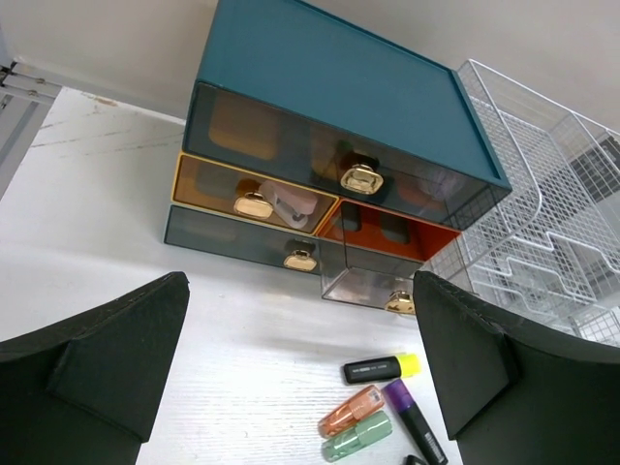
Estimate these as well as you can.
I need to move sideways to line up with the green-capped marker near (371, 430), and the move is 3in to the right.
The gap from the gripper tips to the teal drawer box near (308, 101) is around 9in.
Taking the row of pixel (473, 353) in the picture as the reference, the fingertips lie above it.
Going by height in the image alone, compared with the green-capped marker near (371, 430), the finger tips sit higher.
